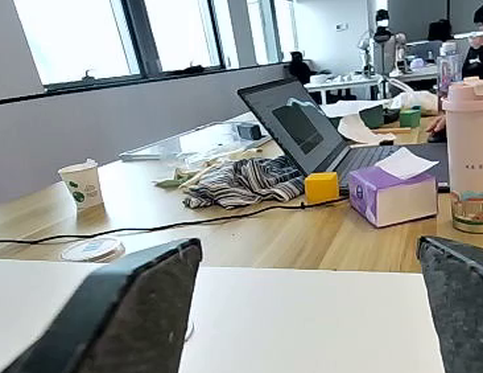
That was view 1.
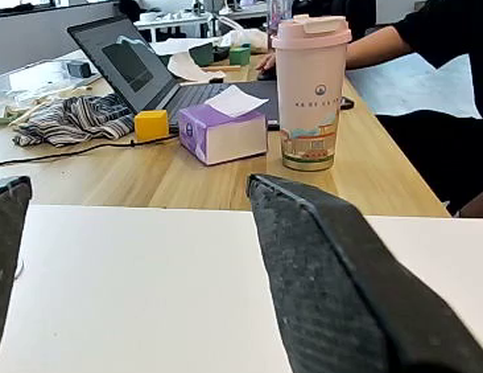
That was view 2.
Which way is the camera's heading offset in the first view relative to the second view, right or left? left
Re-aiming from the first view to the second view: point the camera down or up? down
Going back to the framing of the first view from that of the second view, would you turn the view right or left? left
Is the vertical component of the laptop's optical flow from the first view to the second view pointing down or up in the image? up
